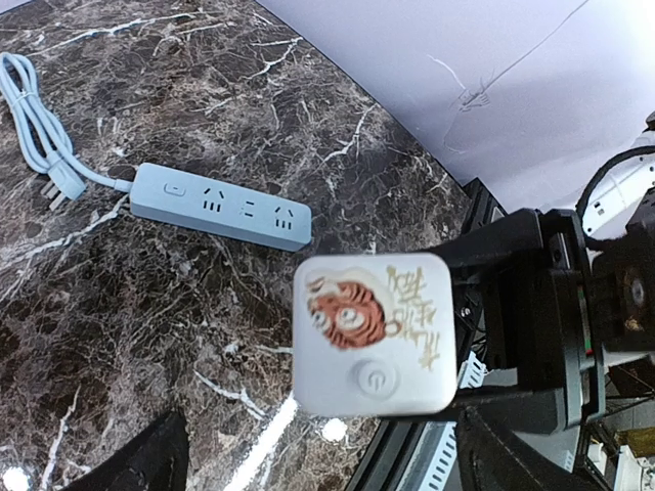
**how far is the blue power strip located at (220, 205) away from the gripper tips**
24.8 centimeters

